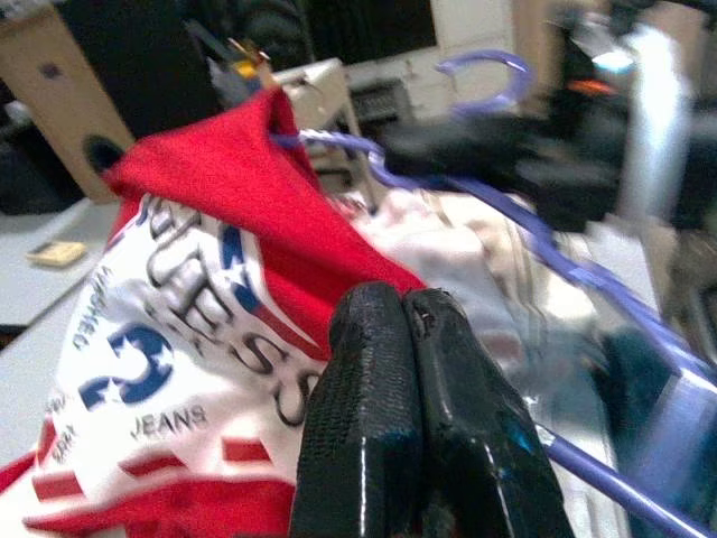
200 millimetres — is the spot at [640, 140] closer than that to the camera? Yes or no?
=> Yes
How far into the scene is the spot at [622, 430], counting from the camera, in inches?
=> 10.7 inches
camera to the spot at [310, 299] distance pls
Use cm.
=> 17.4 centimetres
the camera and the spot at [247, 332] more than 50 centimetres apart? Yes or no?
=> No
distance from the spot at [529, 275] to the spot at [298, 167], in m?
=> 0.185 metres
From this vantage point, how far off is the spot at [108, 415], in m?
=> 0.220 metres
